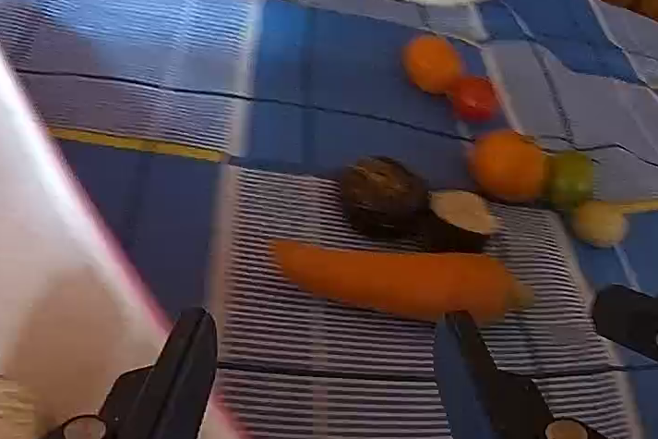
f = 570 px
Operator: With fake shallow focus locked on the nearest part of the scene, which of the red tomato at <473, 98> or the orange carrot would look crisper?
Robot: the orange carrot
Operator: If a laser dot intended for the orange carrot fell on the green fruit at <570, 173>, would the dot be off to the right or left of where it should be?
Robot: right
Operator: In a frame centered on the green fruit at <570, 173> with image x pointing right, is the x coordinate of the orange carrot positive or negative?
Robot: negative
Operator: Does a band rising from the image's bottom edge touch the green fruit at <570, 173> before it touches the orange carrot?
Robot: no
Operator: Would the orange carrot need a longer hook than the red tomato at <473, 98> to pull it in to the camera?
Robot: no
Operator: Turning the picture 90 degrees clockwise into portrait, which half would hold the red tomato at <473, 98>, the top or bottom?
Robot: bottom
